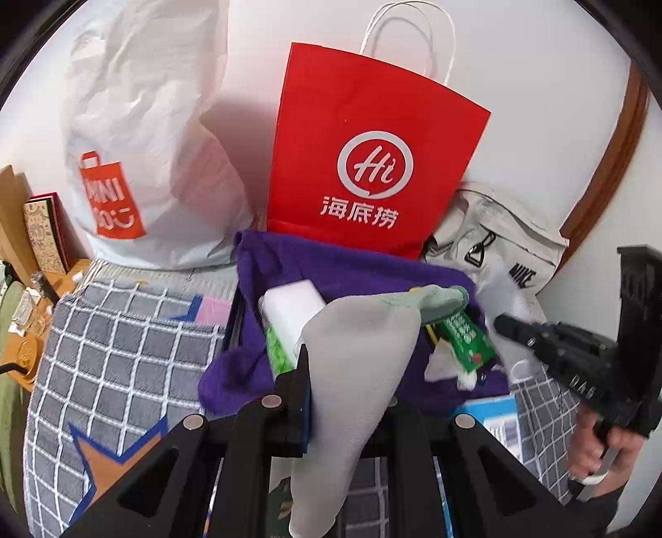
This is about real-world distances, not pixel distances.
Straight-line distance, point (351, 271) to point (188, 356): 23 cm.
From the viewpoint of this photo, the white plastic shopping bag at (137, 137) is 13 cm away.
Point (124, 174) is at a depth of 15 cm.
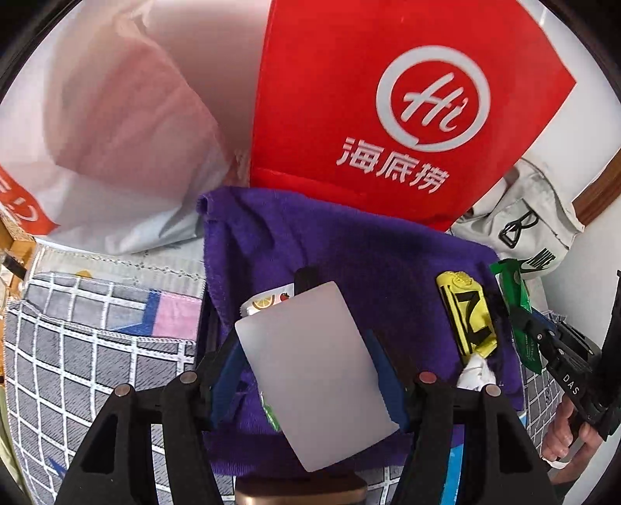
Straight-line distance, the frosted translucent pouch at (314, 373) to point (248, 449): 9 cm.
From the viewpoint of this photo, point (283, 390) is 9 cm away.
The frosted translucent pouch at (314, 373) is at a depth of 9 cm.
